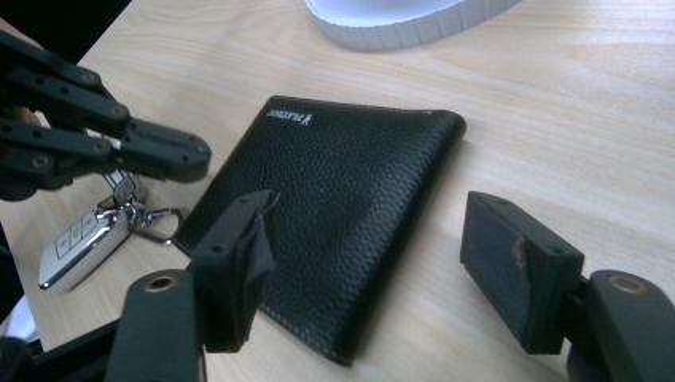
| estimated depth of the white key fob (millimetres) | 208 |
| longest extent of the white key fob (millimetres) | 69 |
